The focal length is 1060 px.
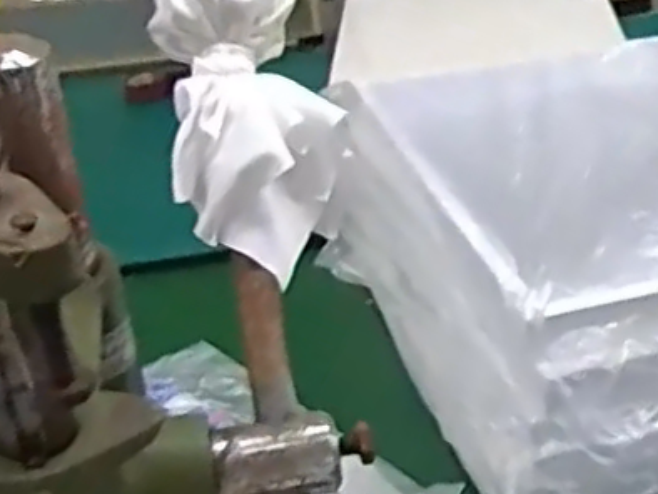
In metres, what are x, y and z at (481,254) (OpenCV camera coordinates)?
(0.078, 0.004, 0.537)

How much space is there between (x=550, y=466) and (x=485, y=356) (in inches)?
2.72

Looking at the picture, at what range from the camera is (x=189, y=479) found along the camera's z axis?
1.175 ft

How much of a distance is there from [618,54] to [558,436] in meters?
0.39

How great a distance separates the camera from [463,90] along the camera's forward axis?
0.75m

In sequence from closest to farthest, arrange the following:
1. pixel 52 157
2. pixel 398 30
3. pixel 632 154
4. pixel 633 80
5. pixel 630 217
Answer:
pixel 52 157
pixel 630 217
pixel 632 154
pixel 633 80
pixel 398 30

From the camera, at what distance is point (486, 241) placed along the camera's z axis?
555 mm

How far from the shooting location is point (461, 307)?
57.0 cm

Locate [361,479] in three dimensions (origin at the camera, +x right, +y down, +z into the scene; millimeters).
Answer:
(19, 138, 622)

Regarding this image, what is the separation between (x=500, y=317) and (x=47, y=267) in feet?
0.98

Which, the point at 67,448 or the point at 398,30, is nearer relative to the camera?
the point at 67,448

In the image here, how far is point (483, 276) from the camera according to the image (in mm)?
538

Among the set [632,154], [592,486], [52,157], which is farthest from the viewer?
[632,154]

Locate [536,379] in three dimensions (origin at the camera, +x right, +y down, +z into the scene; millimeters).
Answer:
(102, 65, 509)

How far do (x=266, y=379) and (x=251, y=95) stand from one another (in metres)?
0.10

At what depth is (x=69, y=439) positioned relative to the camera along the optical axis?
33.0 centimetres

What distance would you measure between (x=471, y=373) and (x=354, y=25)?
785 millimetres

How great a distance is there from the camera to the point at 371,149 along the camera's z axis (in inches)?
27.55

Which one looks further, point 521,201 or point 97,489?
point 521,201

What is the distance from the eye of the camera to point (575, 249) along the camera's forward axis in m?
0.55

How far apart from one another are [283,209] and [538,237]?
0.21 m

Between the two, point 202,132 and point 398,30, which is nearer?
point 202,132

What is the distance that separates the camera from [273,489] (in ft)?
1.21
